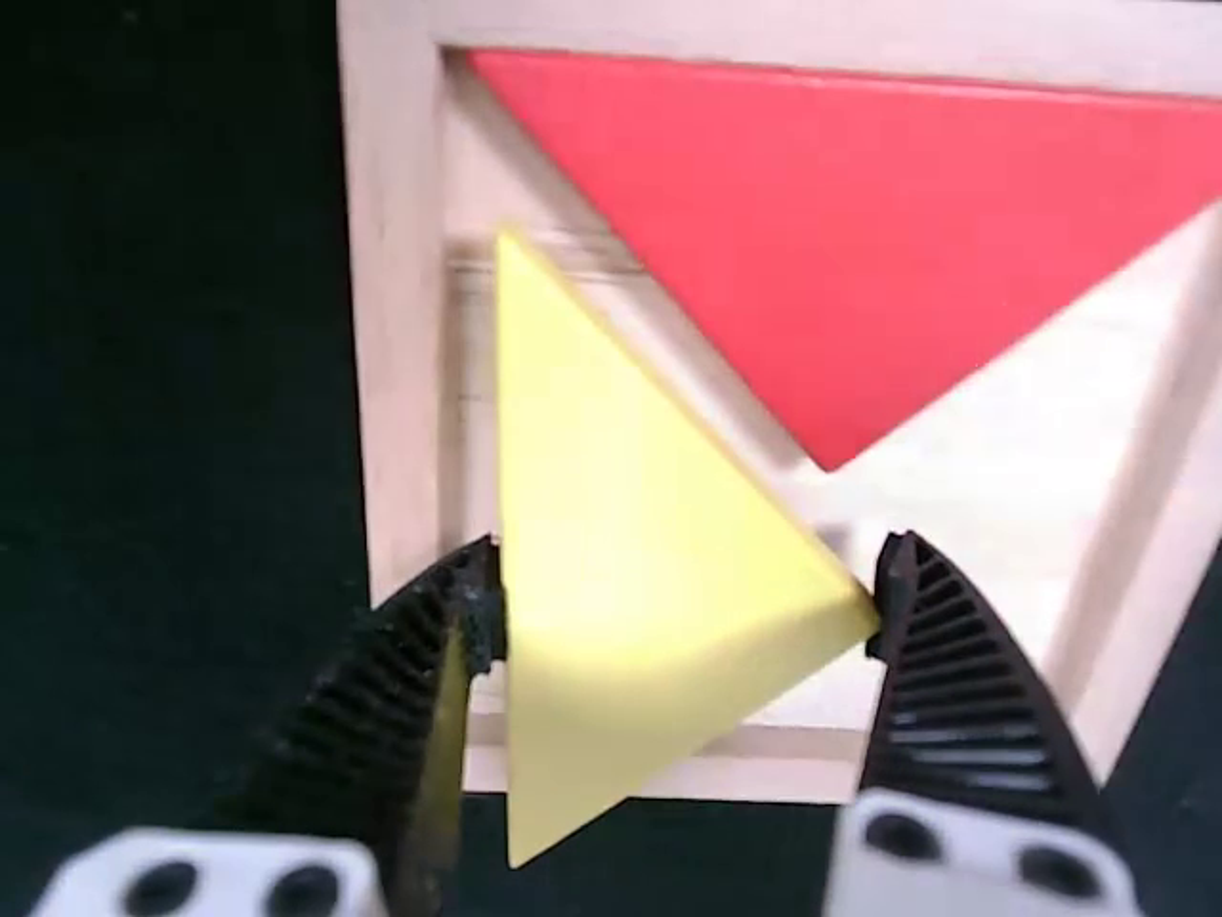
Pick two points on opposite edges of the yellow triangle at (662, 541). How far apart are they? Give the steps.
Actual size ≈ 4.3 cm
Edges: (502, 547), (818, 537)
Size in the image = √((818 - 502)² + (547 - 537)²) = 316 px
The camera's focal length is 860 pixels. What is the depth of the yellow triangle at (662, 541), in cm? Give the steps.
Distance from the camera = focal length × actual size / size in the image = 860 × 4.3 / 316 = 11.7 cm
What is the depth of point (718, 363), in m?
0.13
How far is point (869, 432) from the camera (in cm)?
12.9
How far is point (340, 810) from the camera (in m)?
0.08
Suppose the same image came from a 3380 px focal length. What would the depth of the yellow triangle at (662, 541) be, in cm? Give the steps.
Distance from the camera = focal length × actual size / size in the image = 3380 × 4.3 / 316 = 46.0 cm
